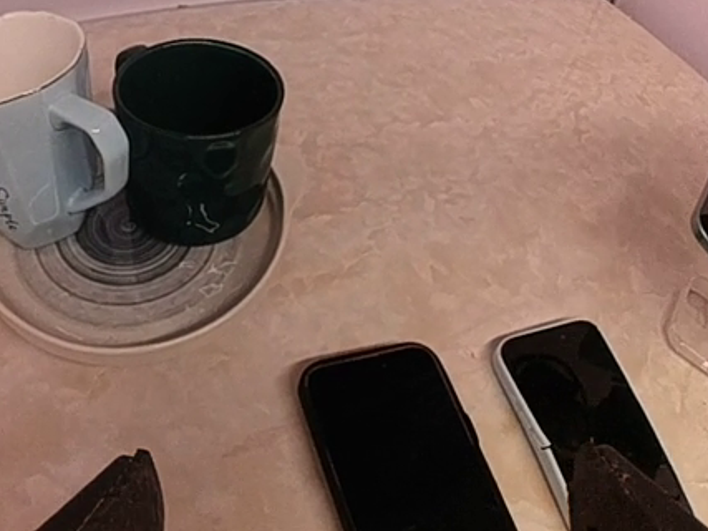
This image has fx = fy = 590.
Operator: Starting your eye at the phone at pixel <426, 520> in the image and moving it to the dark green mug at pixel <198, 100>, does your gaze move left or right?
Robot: left
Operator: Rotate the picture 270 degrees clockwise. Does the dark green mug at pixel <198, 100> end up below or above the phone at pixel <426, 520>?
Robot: below
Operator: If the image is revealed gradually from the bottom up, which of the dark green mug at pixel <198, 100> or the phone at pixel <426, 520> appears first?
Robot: the phone
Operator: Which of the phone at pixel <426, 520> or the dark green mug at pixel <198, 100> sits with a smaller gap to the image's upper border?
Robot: the dark green mug
